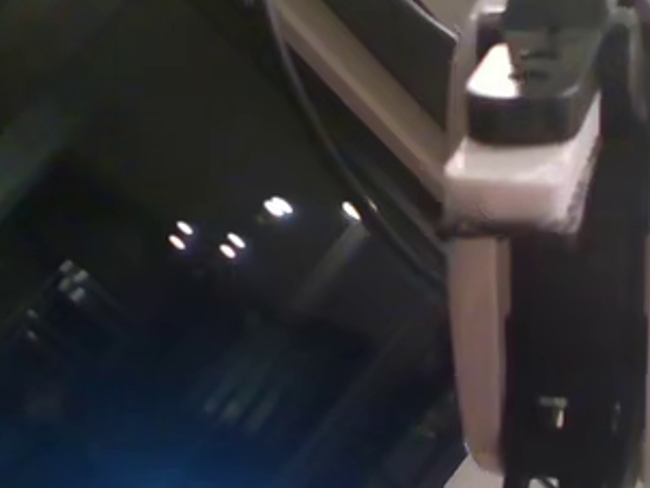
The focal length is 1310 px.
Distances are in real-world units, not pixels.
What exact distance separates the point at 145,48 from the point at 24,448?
38.52 inches

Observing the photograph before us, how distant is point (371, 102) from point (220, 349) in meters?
0.963

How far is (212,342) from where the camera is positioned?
3.265 meters

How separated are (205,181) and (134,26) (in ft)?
1.281

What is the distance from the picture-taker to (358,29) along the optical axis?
2.538 meters

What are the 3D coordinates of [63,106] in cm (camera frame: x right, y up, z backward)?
(-59.7, 31.2, -311.8)

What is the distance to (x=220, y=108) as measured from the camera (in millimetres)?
3223

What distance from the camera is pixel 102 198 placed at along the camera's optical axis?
3.171m

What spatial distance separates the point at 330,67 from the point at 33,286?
3.321 ft

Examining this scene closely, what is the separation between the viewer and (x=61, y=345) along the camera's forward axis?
124.43 inches

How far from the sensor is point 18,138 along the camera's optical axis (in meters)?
3.103

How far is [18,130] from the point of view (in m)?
3.100

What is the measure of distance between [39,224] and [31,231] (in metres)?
0.025

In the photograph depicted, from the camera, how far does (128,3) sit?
3.013 m

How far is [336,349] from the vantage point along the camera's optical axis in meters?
3.354

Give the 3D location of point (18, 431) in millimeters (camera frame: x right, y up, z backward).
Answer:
(-718, -442, -3132)

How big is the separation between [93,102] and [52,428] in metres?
0.774

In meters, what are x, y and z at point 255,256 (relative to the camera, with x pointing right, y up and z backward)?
(-0.173, -0.033, -3.280)
